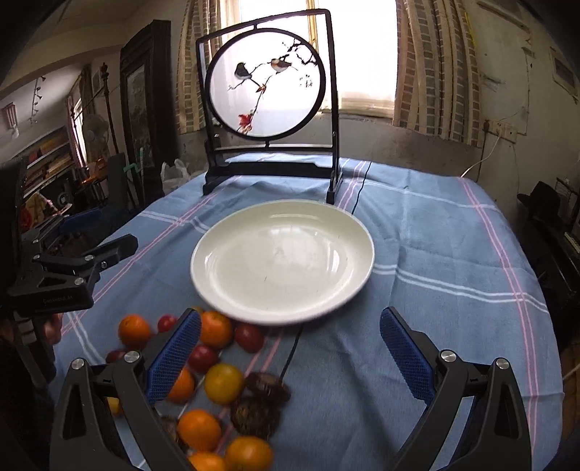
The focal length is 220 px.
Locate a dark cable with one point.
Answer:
(359,188)

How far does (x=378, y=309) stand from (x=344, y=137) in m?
1.06

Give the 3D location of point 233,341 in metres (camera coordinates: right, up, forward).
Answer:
(-0.064, -0.104, 0.226)

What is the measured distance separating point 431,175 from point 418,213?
27.8 cm

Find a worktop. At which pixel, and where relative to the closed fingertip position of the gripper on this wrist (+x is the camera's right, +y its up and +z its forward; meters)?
[435, 246], offset (0.245, 0.036, 0.196)

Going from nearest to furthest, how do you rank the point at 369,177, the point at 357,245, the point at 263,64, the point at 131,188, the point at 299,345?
1. the point at 299,345
2. the point at 357,245
3. the point at 263,64
4. the point at 369,177
5. the point at 131,188

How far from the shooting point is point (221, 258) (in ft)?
1.09

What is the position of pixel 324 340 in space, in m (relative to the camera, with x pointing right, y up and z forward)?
(0.035, -0.098, 0.217)

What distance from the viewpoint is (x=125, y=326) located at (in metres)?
0.20

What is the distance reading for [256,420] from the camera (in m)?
0.14

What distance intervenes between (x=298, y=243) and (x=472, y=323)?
0.28 m

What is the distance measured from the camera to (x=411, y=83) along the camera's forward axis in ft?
2.17

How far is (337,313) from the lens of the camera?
24.3cm

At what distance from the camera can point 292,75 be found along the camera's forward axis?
39.1cm

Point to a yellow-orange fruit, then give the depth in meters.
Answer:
(224,383), 0.159 meters

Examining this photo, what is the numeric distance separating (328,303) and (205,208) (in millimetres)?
376

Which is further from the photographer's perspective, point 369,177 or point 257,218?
point 369,177

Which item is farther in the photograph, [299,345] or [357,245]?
[357,245]

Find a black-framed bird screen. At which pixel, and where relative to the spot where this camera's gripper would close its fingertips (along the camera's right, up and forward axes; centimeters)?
(266,83), offset (-5.8, 41.2, 28.4)

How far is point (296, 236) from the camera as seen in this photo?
0.36 m

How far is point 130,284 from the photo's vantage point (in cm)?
29.9
